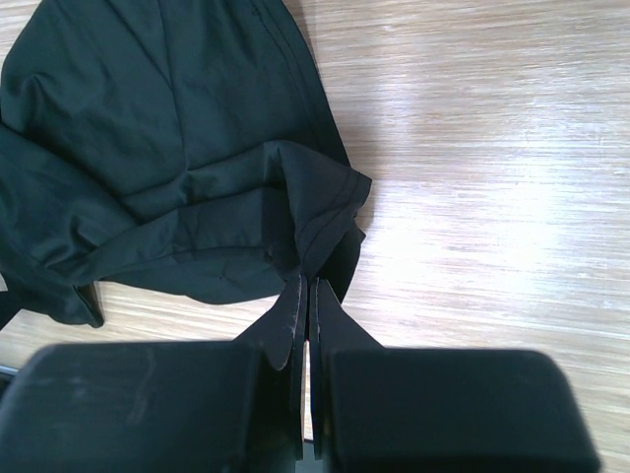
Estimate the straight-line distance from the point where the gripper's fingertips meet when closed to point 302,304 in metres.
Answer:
0.040

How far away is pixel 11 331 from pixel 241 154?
426 millimetres

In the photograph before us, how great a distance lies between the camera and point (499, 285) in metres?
0.280

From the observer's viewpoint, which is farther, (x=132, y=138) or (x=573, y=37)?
(x=132, y=138)

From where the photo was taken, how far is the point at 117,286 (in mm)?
400

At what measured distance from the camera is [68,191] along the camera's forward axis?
0.344 meters

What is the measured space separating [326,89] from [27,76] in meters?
0.266

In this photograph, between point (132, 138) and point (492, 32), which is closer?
point (492, 32)

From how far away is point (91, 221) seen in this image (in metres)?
0.348

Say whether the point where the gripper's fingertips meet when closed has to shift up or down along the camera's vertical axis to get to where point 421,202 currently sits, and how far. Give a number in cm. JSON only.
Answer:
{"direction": "up", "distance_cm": 4.2}

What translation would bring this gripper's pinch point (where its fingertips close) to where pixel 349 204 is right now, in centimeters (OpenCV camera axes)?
(2.2, -3.6, 7.6)

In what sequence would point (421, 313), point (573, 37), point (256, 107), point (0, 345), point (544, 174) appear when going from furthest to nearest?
point (0, 345) > point (421, 313) > point (256, 107) > point (544, 174) > point (573, 37)

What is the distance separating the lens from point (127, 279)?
1.194ft

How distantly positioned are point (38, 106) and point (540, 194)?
413 mm

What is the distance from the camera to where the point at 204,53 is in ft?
0.907

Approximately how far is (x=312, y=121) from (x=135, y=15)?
0.515 ft

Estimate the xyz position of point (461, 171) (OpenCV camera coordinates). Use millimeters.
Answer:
(98, -44, 261)

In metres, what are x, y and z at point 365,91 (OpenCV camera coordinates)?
(0.034, -0.099, 0.262)

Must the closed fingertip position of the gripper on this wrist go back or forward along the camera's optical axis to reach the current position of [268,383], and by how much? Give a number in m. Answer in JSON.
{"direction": "back", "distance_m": 0.105}

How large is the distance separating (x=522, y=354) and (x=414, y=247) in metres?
0.261

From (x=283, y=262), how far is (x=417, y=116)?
15.0cm

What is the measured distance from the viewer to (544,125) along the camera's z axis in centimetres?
23.7

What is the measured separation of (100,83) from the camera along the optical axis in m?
0.315

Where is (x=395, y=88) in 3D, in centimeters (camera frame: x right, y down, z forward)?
(5.2, -9.8, 25.6)

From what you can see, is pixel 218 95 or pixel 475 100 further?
pixel 218 95

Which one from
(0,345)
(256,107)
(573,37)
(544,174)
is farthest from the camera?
(0,345)

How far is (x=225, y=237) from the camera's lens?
0.313m
